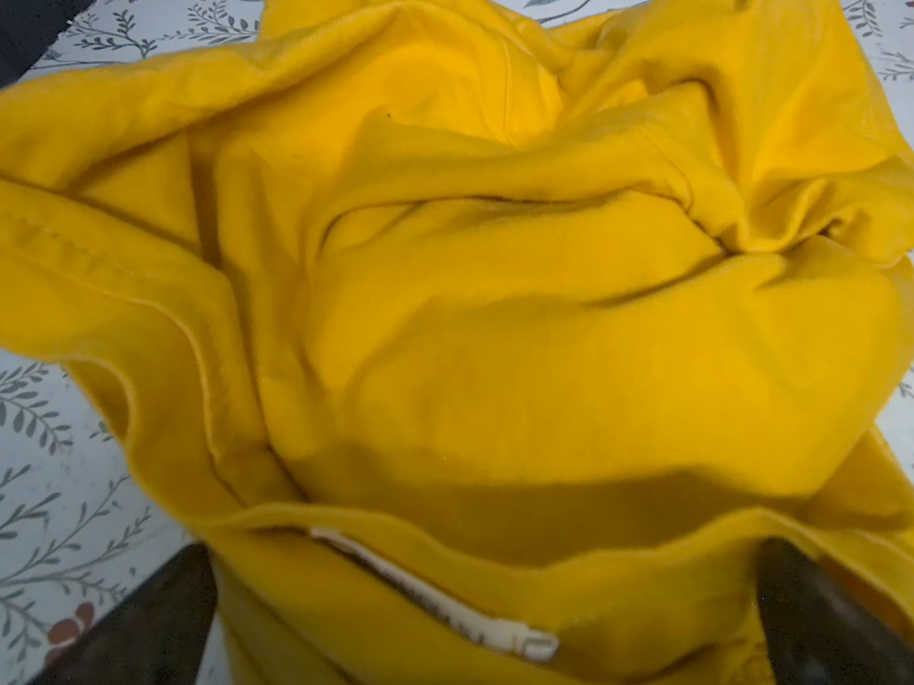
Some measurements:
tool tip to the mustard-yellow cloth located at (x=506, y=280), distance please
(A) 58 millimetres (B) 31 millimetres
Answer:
A
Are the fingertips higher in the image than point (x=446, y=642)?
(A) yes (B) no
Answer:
A
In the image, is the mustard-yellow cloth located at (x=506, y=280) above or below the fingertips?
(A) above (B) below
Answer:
A
